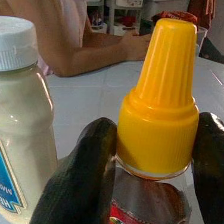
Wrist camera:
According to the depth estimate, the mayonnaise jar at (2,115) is 13.9 cm from the camera.
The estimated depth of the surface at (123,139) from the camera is 8.4 cm.
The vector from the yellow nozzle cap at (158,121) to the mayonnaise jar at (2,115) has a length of 10.0 cm.
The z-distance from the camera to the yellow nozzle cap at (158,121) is 7.2 cm.
